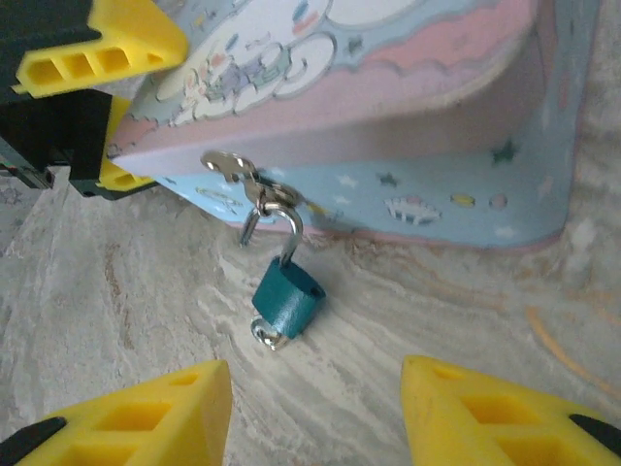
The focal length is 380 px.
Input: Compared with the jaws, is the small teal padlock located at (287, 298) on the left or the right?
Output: The side of the gripper that the small teal padlock located at (287, 298) is on is the left.
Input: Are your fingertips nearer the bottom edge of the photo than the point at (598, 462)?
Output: No.
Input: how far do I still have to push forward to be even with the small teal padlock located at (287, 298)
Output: In the pointing direction, the distance still to close between the jaws and the small teal padlock located at (287, 298) is 1.7 in.
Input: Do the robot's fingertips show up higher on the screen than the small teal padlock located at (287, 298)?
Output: No.
